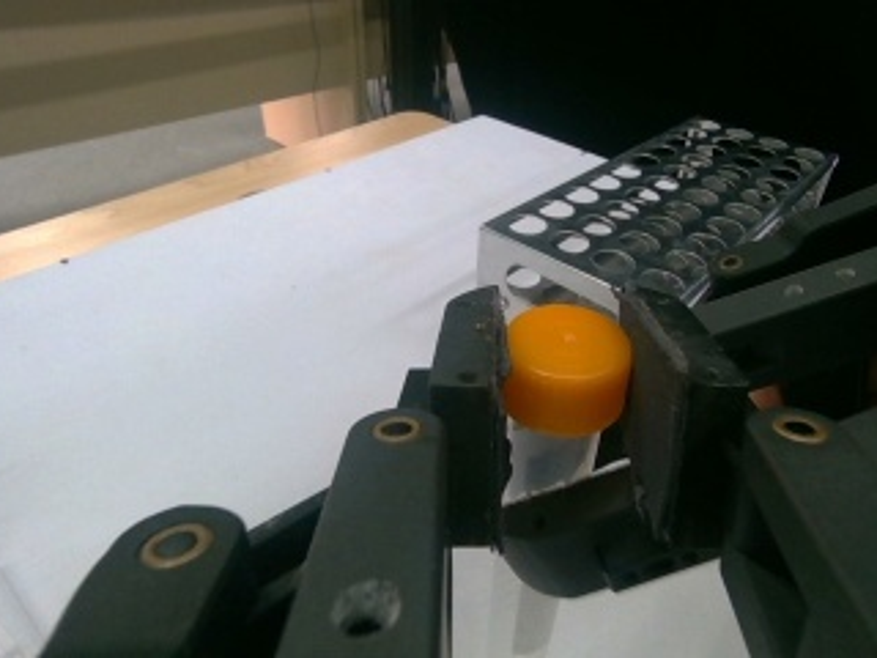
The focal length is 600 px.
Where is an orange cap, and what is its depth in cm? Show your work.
Pixel: (565, 387)
Opposite edges: (567, 305), (567, 434)
Size in the image = 434 - 305 = 129 px
Physical size ~ 2.2 cm
Depth = focal length * physical size / size in the image = 600 * 2.2 / 129 = 10.2 cm
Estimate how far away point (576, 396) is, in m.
0.101
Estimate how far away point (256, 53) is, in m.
1.503
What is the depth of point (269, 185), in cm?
50.1
